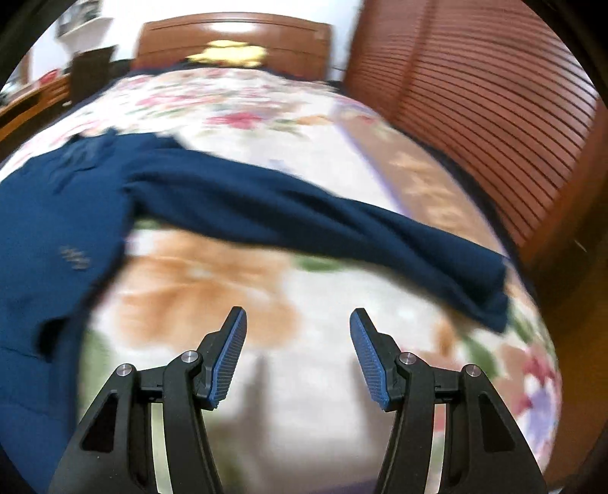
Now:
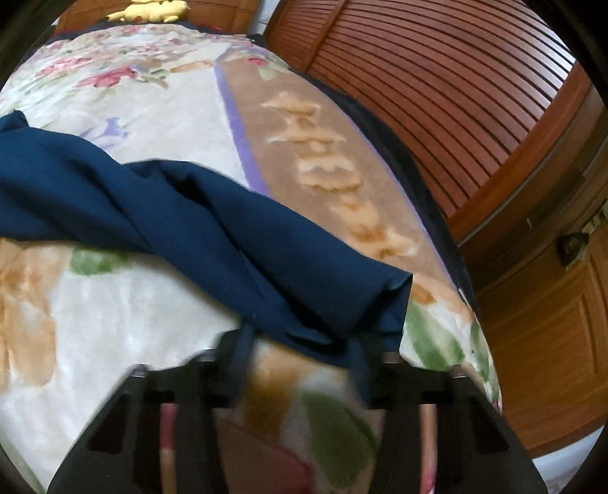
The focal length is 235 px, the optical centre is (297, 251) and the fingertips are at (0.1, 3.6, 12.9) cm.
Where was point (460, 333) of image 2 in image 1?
[532, 319]
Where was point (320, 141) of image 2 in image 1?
[439, 195]
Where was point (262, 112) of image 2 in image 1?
[395, 171]
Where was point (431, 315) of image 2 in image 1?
[515, 305]
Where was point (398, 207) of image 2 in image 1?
[490, 241]
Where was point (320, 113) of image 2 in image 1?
[433, 173]
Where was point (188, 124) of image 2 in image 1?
[351, 177]
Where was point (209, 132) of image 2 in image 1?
[369, 184]
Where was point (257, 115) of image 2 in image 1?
[393, 173]
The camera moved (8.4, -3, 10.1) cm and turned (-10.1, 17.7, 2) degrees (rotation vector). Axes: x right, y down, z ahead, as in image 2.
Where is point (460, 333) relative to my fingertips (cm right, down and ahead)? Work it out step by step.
In image 1: (532, 319)
Lens distortion: too large to triangulate
Depth by eye ≈ 14.2 cm
Right of the camera ≈ 12.7 cm
Down from the camera ≈ 6.4 cm
From the fingertips = (right, down, depth) - fingertips = (12.7, 6.4, 14.2) - (0.1, 3.6, 12.9) = (12.6, 2.8, 1.3) cm
Is that point where the fingertips would close? no
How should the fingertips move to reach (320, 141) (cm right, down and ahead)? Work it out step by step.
In image 1: (439, 195)
Lens distortion: too large to triangulate
Depth by eye ≈ 21.4 cm
Right of the camera ≈ 2.3 cm
Down from the camera ≈ -11.0 cm
From the fingertips = (right, down, depth) - fingertips = (2.3, -11.0, 21.4) - (0.1, 3.6, 12.9) = (2.2, -14.6, 8.5) cm
Is that point where the fingertips would close? no
